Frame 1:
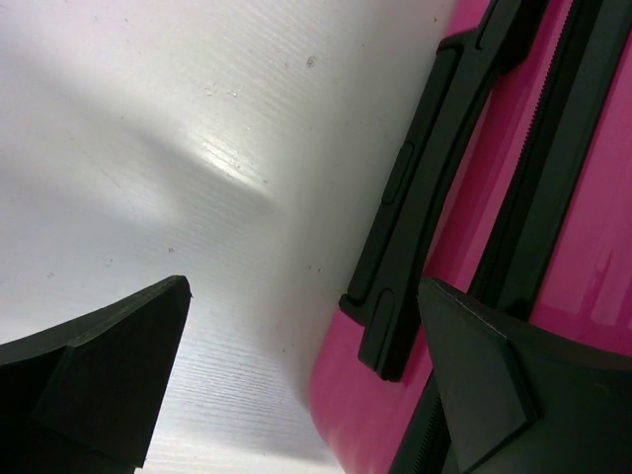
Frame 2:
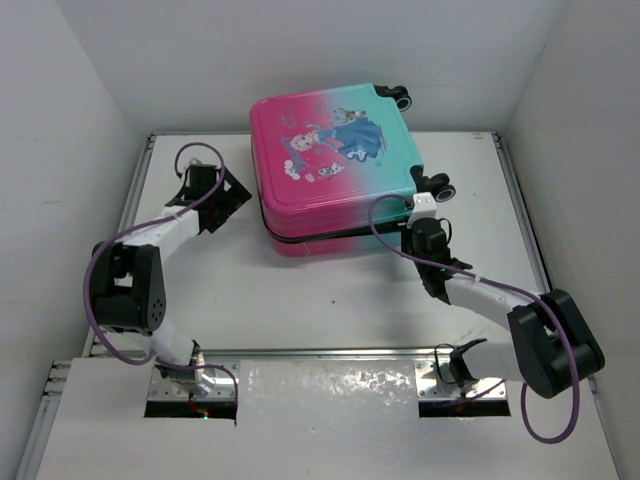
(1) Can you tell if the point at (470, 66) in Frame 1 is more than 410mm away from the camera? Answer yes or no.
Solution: No
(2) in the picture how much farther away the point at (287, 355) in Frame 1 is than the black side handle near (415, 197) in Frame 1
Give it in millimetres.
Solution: By about 50mm.
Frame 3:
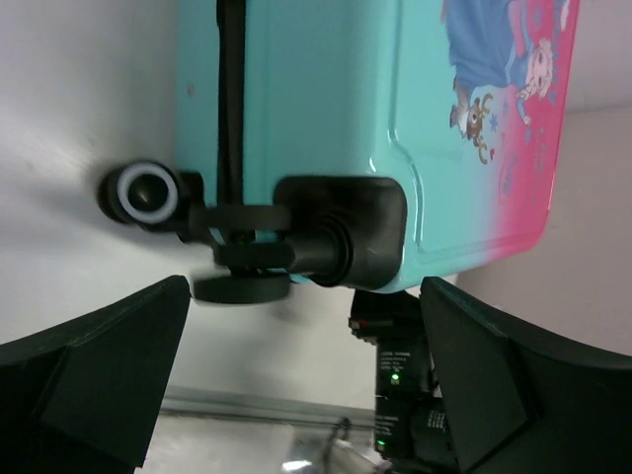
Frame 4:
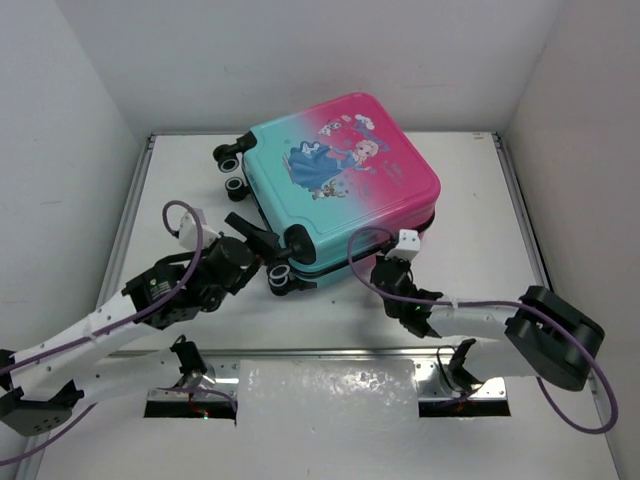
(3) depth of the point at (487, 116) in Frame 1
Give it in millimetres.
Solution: 186mm.
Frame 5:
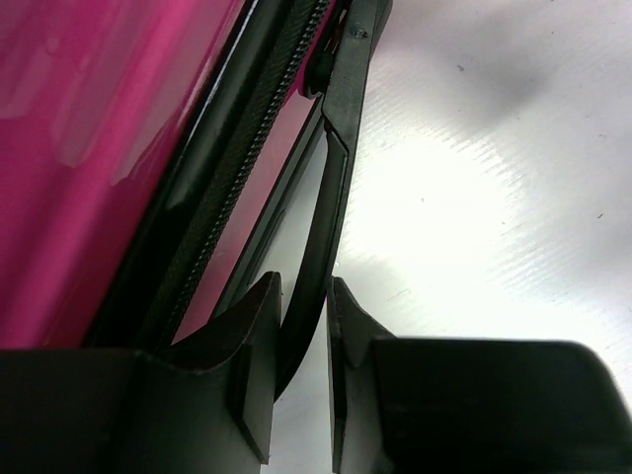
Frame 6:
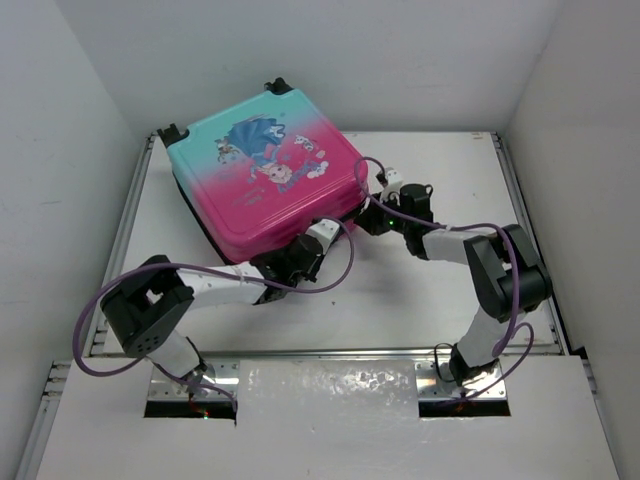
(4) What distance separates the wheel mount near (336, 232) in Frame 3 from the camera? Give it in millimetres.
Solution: Looks like 193mm.
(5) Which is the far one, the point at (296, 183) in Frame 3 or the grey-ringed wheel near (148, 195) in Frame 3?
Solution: The grey-ringed wheel near (148, 195) in Frame 3, by depth.
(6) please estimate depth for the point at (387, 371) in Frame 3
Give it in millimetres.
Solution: Close to 358mm.
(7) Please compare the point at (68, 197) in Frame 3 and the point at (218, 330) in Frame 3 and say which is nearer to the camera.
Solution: The point at (68, 197) in Frame 3 is nearer.
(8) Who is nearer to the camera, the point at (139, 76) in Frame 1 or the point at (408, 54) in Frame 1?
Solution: That would be the point at (139, 76) in Frame 1.
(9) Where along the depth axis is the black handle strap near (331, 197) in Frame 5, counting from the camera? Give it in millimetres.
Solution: 126mm.
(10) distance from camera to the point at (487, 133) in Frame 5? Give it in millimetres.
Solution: Maybe 192mm.
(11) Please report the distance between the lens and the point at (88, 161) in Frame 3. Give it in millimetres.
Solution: Estimated at 302mm.
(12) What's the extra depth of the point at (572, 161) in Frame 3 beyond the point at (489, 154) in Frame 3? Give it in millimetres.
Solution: The point at (572, 161) in Frame 3 is 516mm farther back.
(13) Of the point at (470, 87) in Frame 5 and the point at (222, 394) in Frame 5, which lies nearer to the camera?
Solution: The nearer one is the point at (222, 394) in Frame 5.
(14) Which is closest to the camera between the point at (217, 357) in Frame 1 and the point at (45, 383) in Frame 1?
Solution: Should be the point at (45, 383) in Frame 1.
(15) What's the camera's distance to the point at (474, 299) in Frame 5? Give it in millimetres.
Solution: About 188mm.
